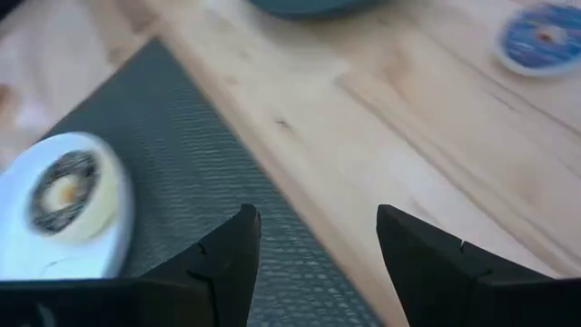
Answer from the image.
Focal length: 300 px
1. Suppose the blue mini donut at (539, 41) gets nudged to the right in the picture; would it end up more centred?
no
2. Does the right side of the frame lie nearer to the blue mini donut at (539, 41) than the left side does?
yes
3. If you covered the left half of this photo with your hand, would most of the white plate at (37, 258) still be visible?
no
